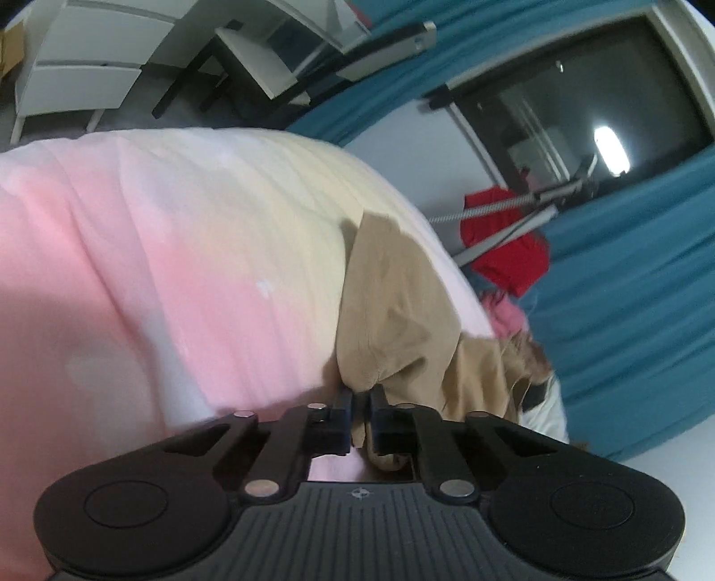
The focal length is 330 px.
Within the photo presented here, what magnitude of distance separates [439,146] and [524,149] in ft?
1.446

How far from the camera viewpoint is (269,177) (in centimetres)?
18.6

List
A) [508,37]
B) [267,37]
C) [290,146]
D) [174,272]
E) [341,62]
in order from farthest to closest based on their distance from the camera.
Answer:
[267,37] → [508,37] → [341,62] → [290,146] → [174,272]

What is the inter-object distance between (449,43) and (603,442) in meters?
2.304

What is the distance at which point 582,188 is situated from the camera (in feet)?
2.454

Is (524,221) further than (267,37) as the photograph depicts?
No

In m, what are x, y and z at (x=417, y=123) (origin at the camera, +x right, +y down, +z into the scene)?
(0.277, -0.836, 1.356)

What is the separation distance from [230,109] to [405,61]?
0.858 m

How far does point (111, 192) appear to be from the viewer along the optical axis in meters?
0.096

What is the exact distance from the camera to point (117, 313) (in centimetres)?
8.2

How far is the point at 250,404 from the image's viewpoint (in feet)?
0.359

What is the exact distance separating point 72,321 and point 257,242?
92 millimetres

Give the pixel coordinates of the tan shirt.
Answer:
(393, 309)

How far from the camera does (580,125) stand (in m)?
1.191

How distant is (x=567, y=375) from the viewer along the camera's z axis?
4.884 feet

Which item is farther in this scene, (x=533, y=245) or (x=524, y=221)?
(x=533, y=245)

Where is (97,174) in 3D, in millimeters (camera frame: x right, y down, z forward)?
(-103, -52, 94)

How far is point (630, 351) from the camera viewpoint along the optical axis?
4.243ft
